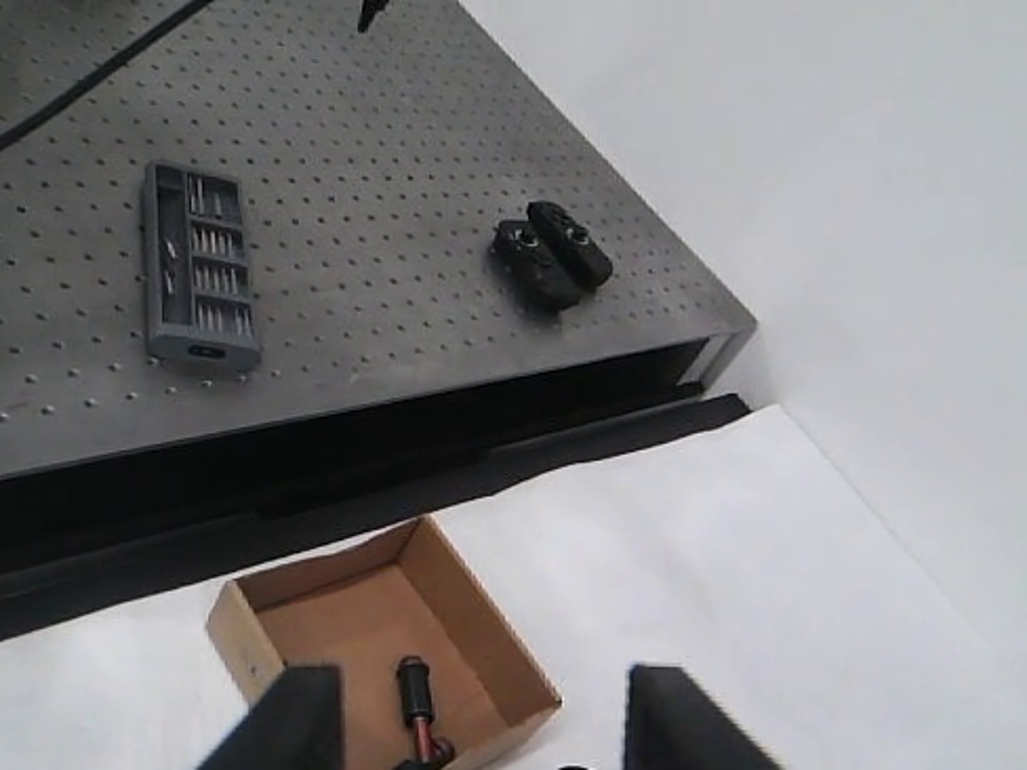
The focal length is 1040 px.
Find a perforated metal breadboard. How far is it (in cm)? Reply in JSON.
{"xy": [348, 234], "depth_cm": 79.7}
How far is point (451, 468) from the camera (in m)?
0.78
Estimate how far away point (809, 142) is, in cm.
90.6
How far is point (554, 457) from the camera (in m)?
0.83
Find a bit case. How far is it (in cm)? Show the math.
Pixel: (194, 261)
Opposite edges: (145, 271), (248, 267)
Apparent size = √((248 - 145)² + (271 - 267)²) = 103 px
True size ≈ 6.6 cm
Depth = focal length · true size / apparent size = 1040 · 6.6 / 103 = 66.6 cm
